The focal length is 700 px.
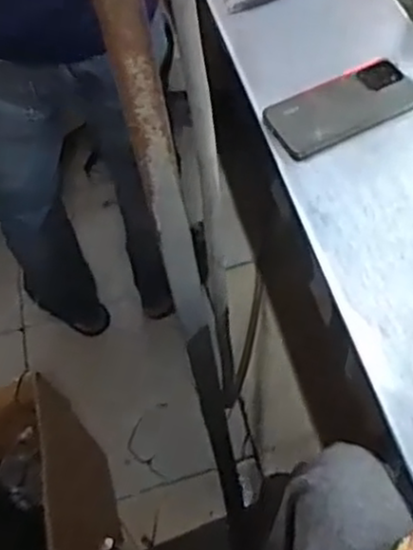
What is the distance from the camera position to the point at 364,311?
0.64m

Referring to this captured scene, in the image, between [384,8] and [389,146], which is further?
[384,8]

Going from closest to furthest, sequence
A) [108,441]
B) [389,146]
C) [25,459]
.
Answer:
[389,146]
[25,459]
[108,441]

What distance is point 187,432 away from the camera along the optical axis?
140.8 centimetres

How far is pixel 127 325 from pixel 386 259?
95.8 centimetres

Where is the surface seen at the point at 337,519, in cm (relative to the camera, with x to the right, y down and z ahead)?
(9.5, 17.2, 54.0)

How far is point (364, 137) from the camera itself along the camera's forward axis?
0.75m

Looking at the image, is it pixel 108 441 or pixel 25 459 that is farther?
pixel 108 441

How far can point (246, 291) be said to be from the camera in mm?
1624

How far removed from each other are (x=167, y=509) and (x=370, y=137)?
870 millimetres

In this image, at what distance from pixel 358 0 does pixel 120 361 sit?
925 mm

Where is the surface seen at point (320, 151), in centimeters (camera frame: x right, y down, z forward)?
(12.3, -13.5, 74.6)

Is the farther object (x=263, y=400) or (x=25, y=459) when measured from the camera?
(x=263, y=400)

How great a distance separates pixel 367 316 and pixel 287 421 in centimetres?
87.0

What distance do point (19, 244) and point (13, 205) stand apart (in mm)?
98

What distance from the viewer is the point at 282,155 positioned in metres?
0.74

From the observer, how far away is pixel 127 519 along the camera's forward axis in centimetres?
135.2

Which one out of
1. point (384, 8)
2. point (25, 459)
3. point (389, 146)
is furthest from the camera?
point (25, 459)

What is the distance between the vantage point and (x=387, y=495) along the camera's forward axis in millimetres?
556

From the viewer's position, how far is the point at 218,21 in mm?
884

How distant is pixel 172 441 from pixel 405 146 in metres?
0.85

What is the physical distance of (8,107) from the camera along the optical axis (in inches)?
37.99

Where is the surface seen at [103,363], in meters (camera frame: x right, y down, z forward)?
(-0.215, 0.178, 1.552)
